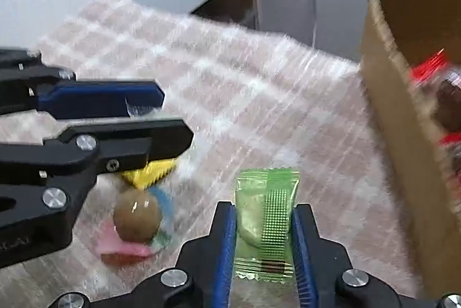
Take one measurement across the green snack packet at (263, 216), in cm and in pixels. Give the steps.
Actual size ≈ 4.4 cm
Endpoints: (260, 280), (267, 168)
Size in the image = √((267 − 260)² + (280 − 168)²) = 112 px
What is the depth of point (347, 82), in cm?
22.8
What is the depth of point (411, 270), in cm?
14.3
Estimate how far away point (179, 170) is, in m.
0.190
